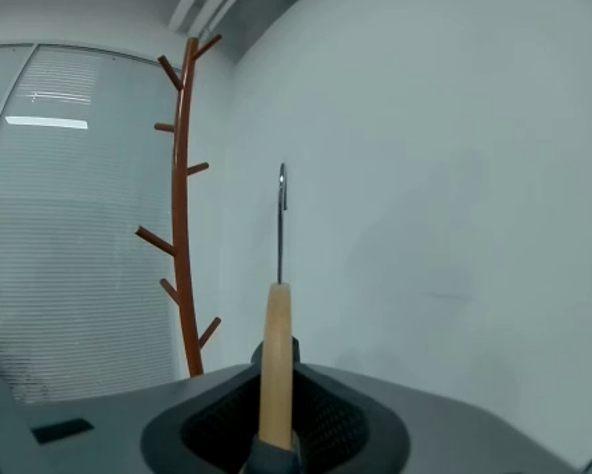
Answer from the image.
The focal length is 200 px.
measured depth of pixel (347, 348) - 46.3 cm
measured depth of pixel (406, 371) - 35.5 cm
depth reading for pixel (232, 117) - 97.4 cm
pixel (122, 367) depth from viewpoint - 59.7 cm
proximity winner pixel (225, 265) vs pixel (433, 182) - Pixel (433, 182)
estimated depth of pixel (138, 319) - 69.2 cm
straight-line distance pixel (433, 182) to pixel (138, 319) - 112.4 cm
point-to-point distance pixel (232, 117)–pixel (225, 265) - 77.5 cm
